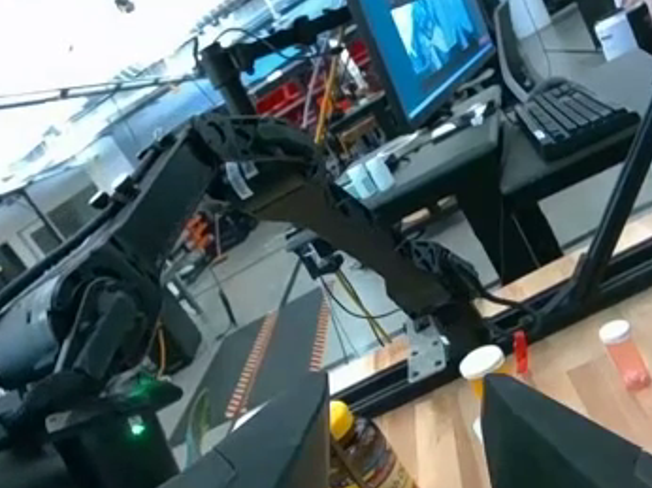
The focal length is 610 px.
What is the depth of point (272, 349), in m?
3.758
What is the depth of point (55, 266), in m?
0.326
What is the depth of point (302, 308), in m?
4.143
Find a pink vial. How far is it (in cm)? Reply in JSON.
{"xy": [617, 330], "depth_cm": 54.7}
